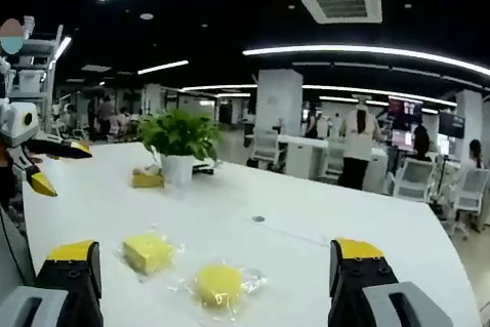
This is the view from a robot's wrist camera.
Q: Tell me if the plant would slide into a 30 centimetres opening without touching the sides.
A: yep
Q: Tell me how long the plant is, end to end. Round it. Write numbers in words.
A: thirty-five centimetres
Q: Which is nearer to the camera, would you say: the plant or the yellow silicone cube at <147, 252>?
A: the yellow silicone cube
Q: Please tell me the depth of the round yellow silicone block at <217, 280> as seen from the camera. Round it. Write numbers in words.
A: thirty-one centimetres
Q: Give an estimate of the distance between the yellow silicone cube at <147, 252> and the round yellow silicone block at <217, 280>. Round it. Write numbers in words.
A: fifteen centimetres
